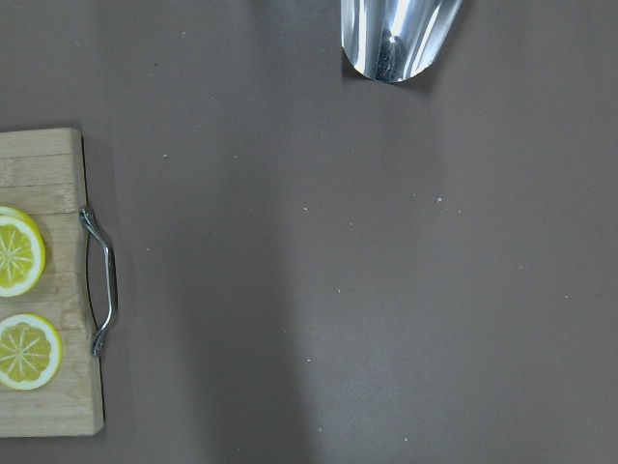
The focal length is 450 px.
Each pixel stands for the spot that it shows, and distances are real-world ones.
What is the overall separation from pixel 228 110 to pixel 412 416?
0.280 metres

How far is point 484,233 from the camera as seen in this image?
34.4cm

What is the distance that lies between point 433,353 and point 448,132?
17.1 centimetres

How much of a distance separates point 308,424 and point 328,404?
2.3cm

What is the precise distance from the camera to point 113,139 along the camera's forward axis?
0.356m

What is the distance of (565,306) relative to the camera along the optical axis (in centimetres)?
34.3

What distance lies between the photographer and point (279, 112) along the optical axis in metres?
0.348

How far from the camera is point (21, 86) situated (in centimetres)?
35.8

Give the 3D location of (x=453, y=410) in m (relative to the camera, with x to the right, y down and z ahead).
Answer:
(0.112, 0.141, 0.350)

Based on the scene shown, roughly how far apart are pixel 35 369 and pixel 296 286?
0.211 metres

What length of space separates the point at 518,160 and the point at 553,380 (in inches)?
6.76

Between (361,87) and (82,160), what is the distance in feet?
0.744

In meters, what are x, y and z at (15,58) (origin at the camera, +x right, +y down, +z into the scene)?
(-0.237, -0.139, 0.358)

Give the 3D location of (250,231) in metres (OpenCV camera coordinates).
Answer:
(-0.047, 0.001, 0.353)

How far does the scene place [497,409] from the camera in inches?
13.70

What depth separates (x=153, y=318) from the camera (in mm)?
359

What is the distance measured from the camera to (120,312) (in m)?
0.360

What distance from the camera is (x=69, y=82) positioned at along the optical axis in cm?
35.6

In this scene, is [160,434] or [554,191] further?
[160,434]
